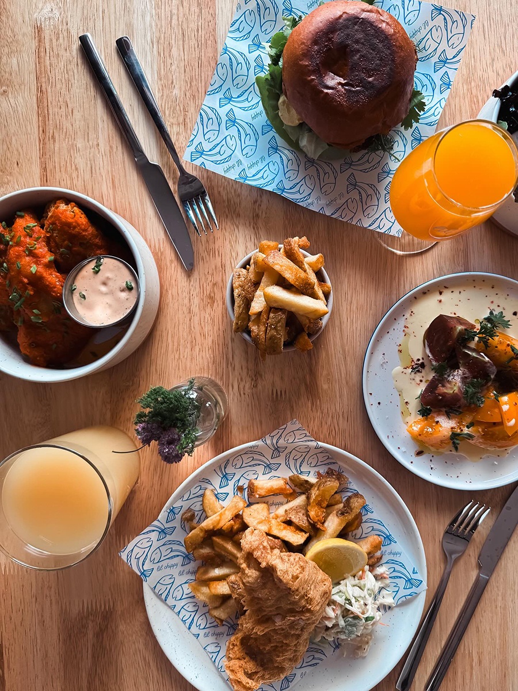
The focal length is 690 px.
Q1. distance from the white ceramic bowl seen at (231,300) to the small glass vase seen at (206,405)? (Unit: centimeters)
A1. 10 centimeters

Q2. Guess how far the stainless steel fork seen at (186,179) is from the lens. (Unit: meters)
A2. 0.62 meters

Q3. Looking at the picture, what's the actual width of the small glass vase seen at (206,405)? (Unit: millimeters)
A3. 54 millimeters

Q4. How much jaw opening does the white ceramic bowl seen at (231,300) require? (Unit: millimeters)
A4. 91 millimeters

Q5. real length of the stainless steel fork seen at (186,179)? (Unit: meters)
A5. 0.19 meters

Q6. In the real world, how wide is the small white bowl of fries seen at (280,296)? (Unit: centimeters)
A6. 9 centimeters

